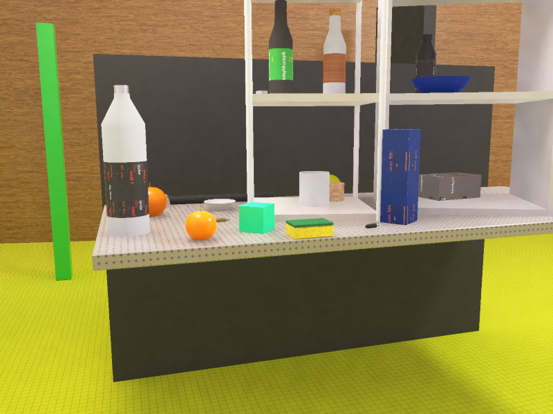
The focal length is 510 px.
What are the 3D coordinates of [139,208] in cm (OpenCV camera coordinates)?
(-28.6, 0.2, 106.5)

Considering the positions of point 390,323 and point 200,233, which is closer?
point 200,233

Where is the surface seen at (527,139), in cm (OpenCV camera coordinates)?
(69.5, -18.8, 140.4)

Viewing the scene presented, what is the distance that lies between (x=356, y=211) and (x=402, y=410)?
66.5cm

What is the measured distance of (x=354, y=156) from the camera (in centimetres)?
148.1

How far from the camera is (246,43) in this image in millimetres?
1135

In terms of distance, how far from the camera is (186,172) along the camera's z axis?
1.64m

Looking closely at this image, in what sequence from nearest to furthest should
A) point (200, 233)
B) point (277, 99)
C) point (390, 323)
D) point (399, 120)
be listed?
point (200, 233)
point (277, 99)
point (399, 120)
point (390, 323)

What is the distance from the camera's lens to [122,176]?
1.04 m

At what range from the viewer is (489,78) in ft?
6.25

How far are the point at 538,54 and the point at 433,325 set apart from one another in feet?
3.60

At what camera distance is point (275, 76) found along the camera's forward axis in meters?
1.26

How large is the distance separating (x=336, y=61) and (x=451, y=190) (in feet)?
1.58

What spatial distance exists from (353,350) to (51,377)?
1.06 meters

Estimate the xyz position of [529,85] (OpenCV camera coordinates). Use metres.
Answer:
(0.696, -0.336, 1.400)

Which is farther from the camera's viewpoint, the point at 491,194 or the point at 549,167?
the point at 491,194

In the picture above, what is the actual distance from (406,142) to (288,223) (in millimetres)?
331

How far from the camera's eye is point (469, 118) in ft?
6.25

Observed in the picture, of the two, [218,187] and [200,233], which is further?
[218,187]

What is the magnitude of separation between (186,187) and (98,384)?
707 mm

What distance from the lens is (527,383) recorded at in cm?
164.5

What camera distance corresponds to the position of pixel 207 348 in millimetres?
1748

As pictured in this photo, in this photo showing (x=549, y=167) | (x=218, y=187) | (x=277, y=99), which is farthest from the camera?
(x=218, y=187)
